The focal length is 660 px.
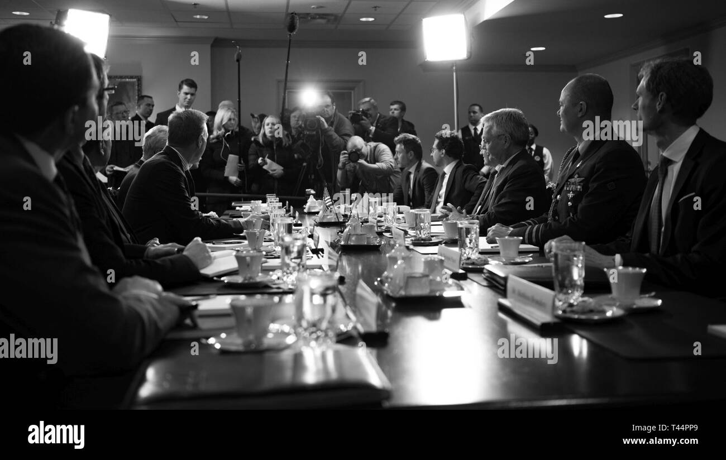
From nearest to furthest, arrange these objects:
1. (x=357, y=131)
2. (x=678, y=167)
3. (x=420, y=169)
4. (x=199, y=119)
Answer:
(x=678, y=167)
(x=199, y=119)
(x=420, y=169)
(x=357, y=131)

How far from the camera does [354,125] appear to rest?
870 centimetres

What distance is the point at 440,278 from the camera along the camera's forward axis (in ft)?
5.51

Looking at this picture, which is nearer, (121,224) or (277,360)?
(277,360)

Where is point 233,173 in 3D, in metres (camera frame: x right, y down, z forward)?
(-1.25, -0.54, 6.40)

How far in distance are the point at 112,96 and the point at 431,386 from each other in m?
9.65

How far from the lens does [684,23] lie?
26.5 ft

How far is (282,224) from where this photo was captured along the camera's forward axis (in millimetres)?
2229

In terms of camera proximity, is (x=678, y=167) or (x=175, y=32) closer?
(x=678, y=167)

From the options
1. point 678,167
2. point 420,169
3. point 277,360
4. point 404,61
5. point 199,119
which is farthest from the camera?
point 404,61

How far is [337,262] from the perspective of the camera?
2086 millimetres

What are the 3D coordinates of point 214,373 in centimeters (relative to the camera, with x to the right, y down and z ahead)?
(-21, 20, 94)

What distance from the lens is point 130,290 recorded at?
48.6 inches

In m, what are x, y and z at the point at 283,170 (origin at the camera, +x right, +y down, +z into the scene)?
(-0.92, -0.69, 7.63)

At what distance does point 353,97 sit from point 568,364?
971cm

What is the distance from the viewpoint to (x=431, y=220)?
4098 millimetres

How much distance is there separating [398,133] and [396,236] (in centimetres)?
712

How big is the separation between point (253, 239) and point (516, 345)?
4.08 feet

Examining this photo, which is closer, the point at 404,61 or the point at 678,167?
the point at 678,167

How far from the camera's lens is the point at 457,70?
1088 centimetres

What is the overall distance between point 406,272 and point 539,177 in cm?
225

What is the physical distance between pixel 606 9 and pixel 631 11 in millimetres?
331

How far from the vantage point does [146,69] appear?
378 inches
